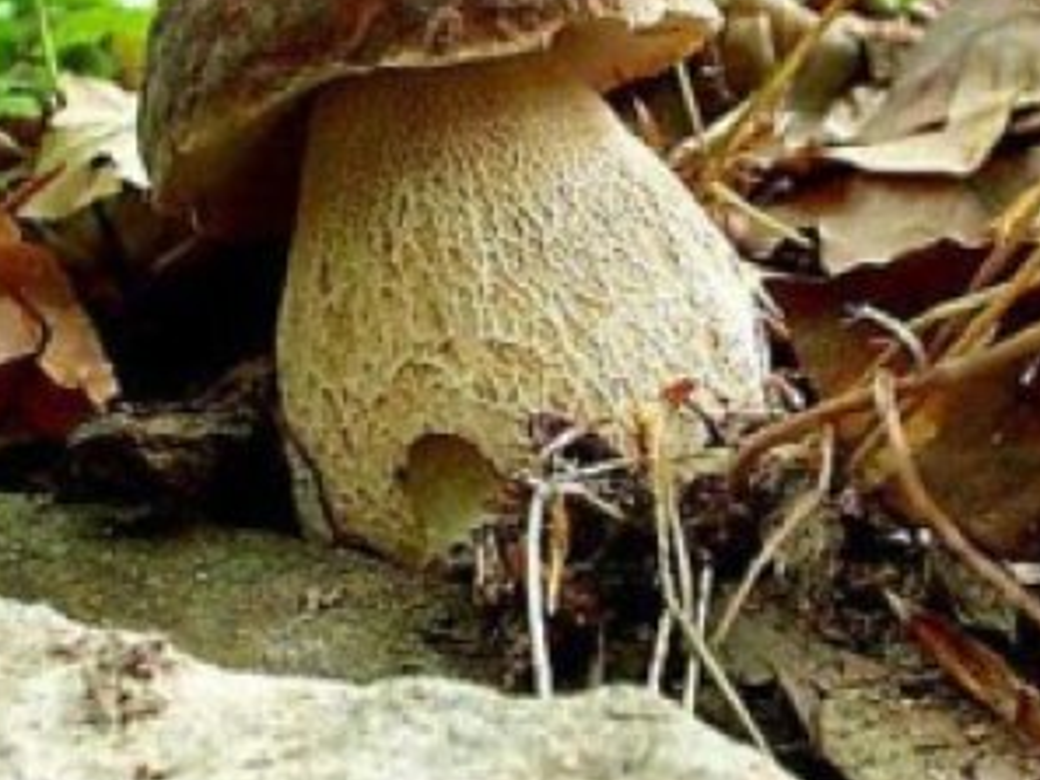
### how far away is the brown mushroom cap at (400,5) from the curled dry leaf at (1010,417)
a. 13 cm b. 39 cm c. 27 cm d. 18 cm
a

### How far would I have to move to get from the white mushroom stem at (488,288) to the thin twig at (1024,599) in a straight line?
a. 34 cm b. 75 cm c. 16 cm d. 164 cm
c

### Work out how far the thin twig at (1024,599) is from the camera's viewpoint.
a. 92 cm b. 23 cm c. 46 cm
c

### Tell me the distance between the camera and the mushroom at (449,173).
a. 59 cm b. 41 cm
a

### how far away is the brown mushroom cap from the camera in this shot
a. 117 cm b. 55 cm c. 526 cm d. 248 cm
b

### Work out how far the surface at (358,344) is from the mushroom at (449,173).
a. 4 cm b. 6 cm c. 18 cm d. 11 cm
a

